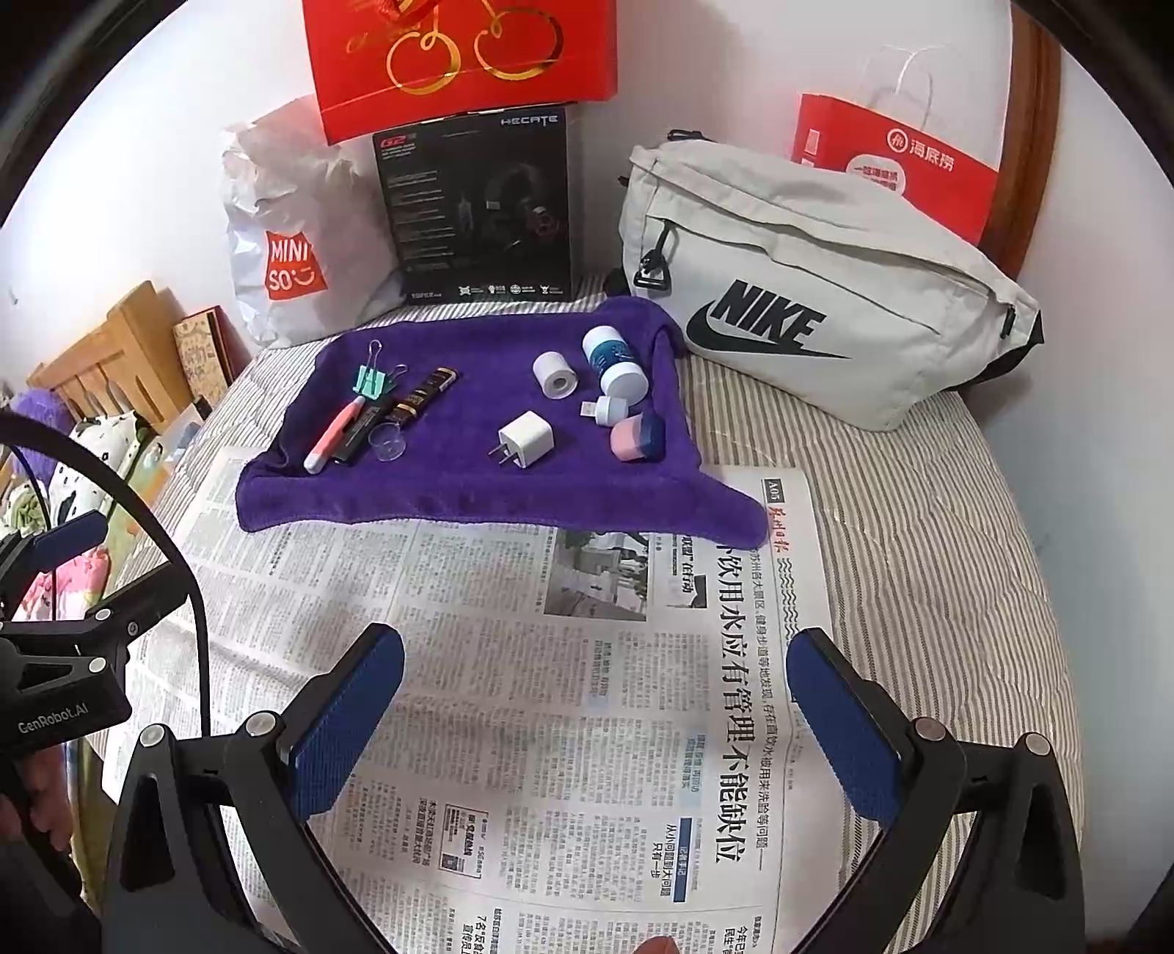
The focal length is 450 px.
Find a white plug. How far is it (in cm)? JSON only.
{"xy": [527, 439], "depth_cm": 30.7}
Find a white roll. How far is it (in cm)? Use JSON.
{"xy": [556, 376], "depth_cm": 35.3}
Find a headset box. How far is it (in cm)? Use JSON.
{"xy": [478, 190], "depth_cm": 37.8}
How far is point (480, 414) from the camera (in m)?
0.360
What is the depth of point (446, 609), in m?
0.261
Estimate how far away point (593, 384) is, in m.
0.378
